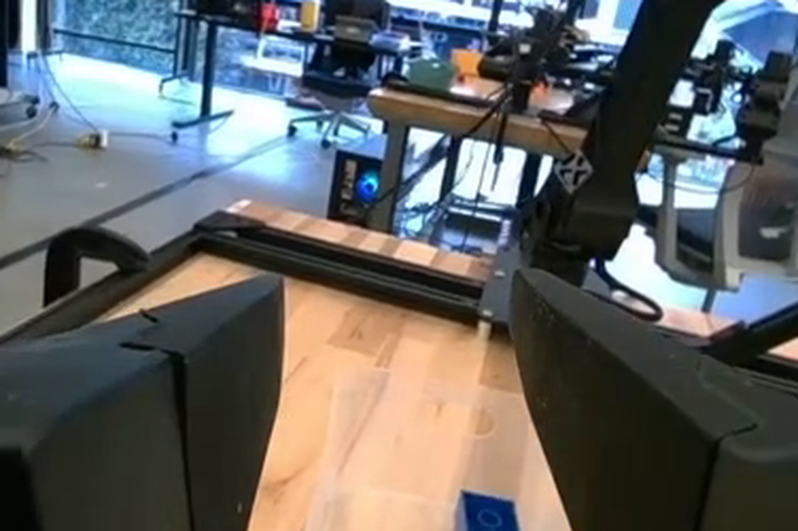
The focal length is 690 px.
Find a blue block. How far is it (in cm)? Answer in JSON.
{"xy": [484, 525], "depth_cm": 38.5}
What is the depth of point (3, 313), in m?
2.13
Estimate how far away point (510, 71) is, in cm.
198.2
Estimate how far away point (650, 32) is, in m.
0.53
